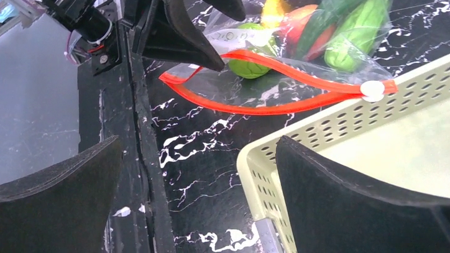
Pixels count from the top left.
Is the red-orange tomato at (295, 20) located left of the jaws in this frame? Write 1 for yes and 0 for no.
0
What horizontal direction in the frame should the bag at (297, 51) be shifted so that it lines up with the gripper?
left
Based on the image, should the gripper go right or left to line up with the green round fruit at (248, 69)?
right
